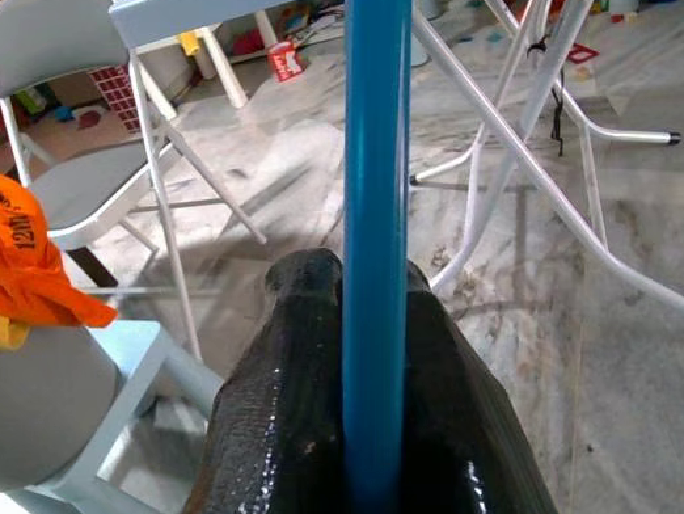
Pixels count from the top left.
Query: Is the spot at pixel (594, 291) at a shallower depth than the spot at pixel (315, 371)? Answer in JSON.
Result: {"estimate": false}
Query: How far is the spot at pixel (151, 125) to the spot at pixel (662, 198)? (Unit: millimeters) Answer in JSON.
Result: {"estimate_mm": 1061}
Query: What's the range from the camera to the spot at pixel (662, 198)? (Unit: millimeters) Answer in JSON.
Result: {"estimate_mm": 1101}
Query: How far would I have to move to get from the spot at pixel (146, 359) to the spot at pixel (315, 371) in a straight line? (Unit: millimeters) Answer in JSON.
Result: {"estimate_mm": 863}
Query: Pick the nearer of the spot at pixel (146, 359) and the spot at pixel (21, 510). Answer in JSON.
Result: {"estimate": "spot at pixel (146, 359)"}
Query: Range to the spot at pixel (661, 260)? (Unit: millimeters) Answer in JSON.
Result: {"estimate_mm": 996}
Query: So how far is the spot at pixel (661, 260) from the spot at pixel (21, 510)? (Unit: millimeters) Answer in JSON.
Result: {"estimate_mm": 1353}
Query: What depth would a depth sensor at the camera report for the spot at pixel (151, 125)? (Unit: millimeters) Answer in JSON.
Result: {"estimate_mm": 1094}
